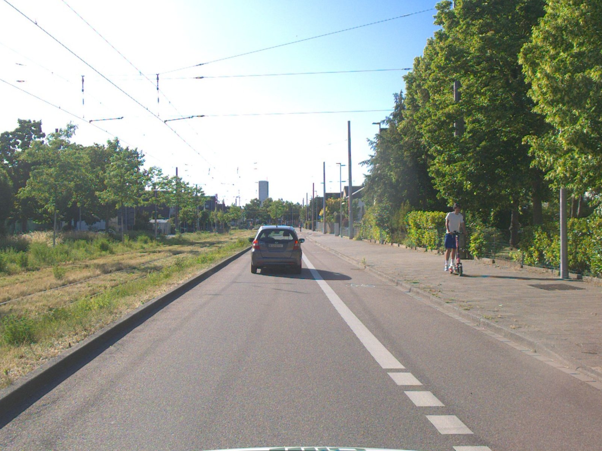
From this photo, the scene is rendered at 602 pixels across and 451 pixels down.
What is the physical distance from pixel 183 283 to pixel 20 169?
2160 inches

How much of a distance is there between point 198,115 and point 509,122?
12154 millimetres

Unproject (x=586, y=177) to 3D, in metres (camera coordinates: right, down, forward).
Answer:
(6.56, -1.05, 14.14)

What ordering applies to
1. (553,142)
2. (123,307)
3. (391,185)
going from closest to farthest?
(123,307) < (553,142) < (391,185)

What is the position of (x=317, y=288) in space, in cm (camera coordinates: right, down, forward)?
(41, 145, 1478)

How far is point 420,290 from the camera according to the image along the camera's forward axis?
13919mm

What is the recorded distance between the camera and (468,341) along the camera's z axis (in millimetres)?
8185

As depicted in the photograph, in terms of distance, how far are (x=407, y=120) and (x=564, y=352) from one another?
3190 cm

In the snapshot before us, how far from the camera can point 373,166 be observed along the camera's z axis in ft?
146

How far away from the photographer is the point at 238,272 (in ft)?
63.0

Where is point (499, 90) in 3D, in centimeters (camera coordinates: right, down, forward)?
(620, -404, 1912)

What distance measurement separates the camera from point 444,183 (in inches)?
813

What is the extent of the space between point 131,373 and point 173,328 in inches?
106

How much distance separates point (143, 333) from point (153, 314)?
1.82m

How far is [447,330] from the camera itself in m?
9.00

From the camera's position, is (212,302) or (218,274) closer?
(212,302)

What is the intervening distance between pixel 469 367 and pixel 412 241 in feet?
94.6

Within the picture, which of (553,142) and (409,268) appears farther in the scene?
(409,268)

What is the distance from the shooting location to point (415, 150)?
3701 cm

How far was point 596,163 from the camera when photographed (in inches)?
476

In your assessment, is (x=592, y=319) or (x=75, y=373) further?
(x=592, y=319)

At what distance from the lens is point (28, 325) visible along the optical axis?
778 cm

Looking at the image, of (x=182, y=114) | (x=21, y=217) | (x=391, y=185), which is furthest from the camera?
(x=21, y=217)
